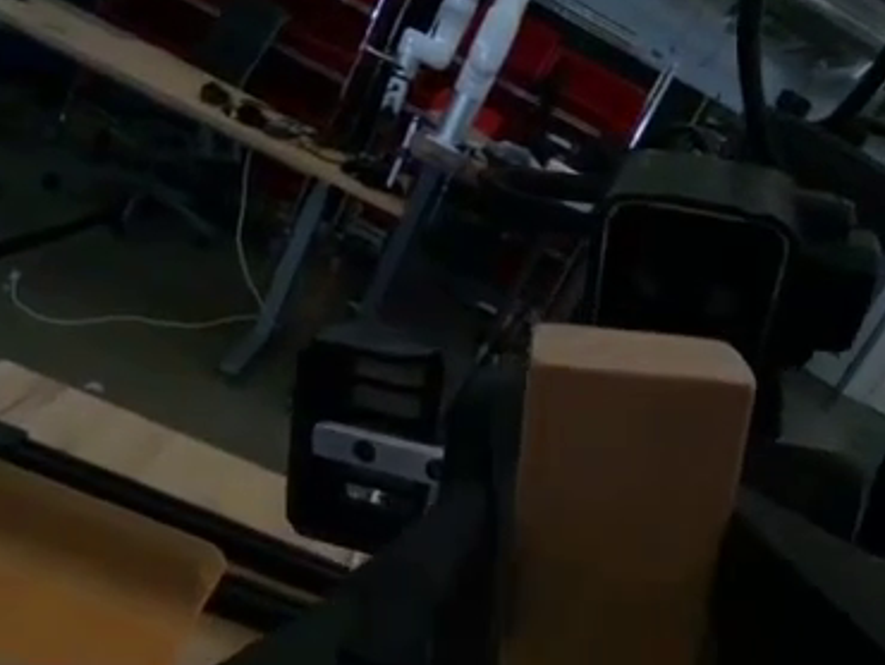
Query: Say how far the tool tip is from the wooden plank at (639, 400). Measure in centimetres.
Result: About 2.8 cm.
